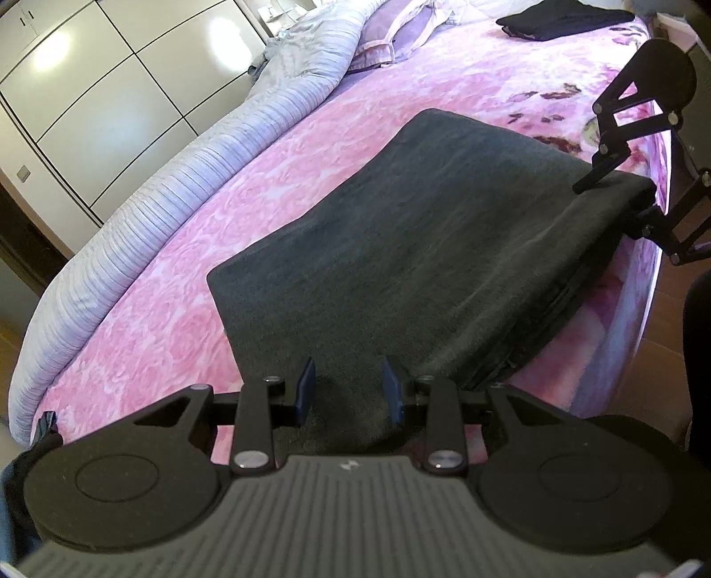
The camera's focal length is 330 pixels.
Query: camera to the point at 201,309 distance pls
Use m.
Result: 0.413
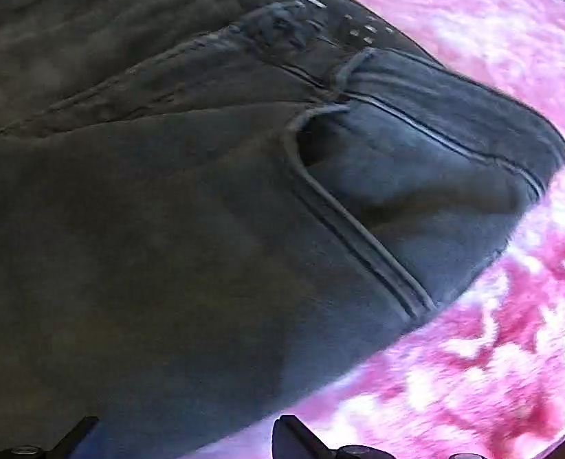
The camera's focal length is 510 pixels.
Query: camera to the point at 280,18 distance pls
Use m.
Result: 0.313
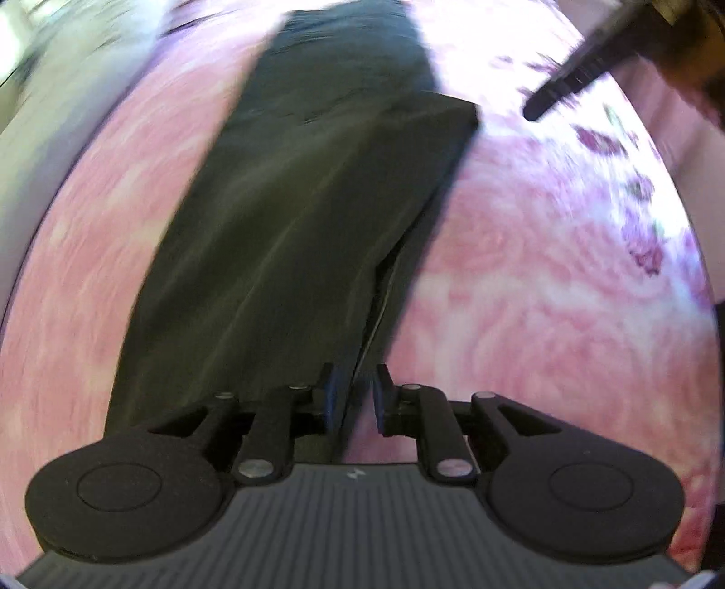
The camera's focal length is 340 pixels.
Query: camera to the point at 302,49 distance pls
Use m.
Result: 0.360
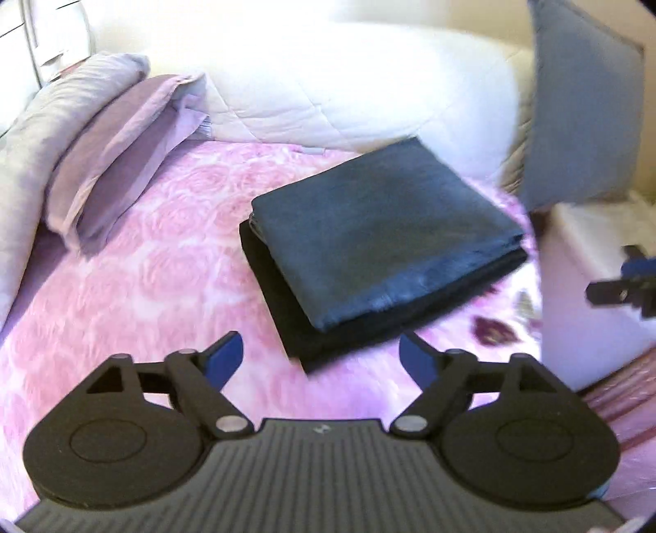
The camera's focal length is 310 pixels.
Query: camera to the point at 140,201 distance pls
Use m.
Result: 0.588
